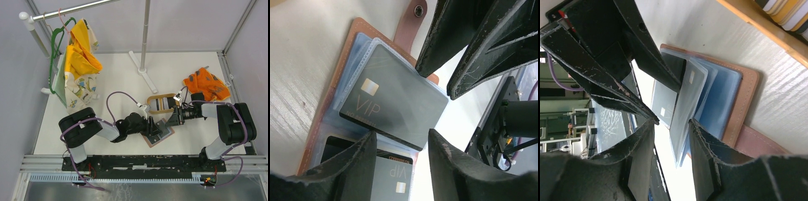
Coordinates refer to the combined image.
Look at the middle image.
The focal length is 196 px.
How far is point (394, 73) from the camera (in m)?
0.14
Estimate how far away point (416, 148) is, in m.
0.17
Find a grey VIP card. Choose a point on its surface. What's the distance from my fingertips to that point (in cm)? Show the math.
Where the fingertips would meet: pixel (401, 134), depth ≈ 14.9 cm
Grey VIP card: pixel (395, 98), depth ≈ 14.5 cm
Ahead = object depth − fingertip depth = 14.5 − 14.9 = -0.4 cm
Right of the fingertips ≈ -0.5 cm
Down from the fingertips ≈ -2.7 cm
Straight-line distance = √(ahead² + right² + down²) = √((-0.4)² + (-0.5)² + (-2.7)²) = 2.8 cm
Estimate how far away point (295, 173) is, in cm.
11.7
